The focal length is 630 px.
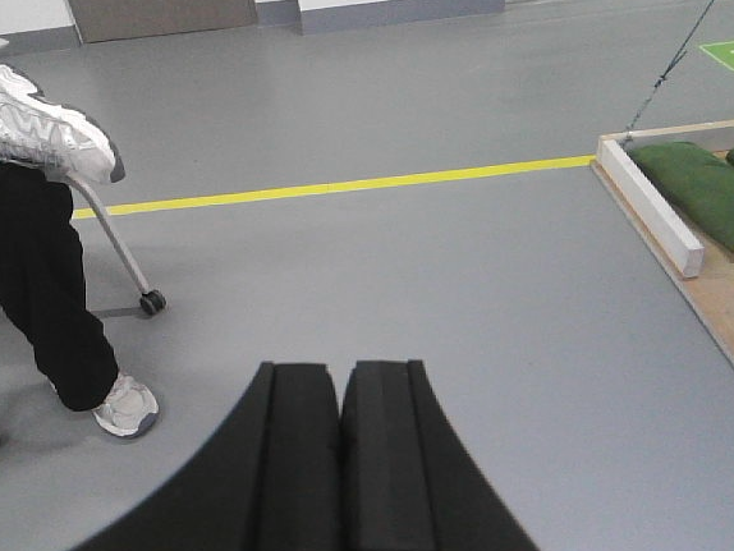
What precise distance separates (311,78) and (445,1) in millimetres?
868

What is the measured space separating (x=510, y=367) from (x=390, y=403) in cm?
122.7

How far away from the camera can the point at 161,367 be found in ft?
4.56

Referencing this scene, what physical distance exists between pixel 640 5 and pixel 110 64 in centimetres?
251.5

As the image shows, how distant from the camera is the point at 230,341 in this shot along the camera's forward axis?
1426 millimetres

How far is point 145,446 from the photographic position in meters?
1.23

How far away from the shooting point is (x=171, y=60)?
2982 mm

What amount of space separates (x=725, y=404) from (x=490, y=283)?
0.52 meters

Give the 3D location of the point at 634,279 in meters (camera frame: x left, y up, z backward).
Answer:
(-0.601, -0.007, -1.457)

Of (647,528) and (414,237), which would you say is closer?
(647,528)

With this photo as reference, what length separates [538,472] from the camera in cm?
110.8

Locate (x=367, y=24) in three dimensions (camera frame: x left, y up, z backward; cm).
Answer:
(-0.4, 123.2, -306.3)

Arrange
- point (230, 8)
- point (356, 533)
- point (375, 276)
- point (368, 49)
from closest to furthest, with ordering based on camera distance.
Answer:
point (356, 533) < point (375, 276) < point (368, 49) < point (230, 8)

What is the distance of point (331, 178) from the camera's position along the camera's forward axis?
6.406 ft

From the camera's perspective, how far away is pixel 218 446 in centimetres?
10.1

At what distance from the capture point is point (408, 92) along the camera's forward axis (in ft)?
7.88

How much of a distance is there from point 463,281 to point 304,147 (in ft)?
2.93

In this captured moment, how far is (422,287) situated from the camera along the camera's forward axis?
1.51m

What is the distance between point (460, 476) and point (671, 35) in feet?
9.69

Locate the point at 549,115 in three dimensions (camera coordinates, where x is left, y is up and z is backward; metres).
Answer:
(-0.613, 0.539, -2.138)

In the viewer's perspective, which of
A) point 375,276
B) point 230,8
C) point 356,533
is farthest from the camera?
point 230,8

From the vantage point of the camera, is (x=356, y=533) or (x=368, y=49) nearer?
(x=356, y=533)

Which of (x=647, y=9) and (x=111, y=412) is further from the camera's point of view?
(x=647, y=9)
